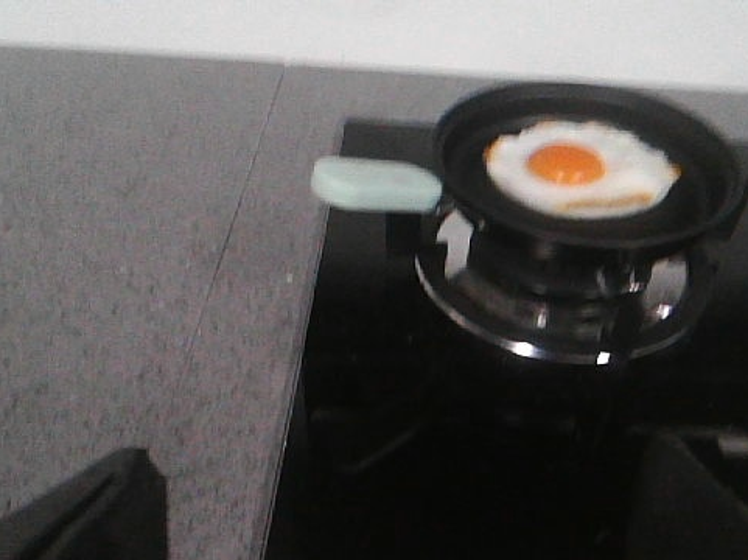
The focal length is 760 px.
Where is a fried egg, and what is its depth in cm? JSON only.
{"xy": [566, 170], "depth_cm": 40.9}
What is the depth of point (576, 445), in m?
0.372
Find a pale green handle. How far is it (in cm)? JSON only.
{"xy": [363, 185], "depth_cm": 33.0}
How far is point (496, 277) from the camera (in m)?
0.430
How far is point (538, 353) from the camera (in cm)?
40.6
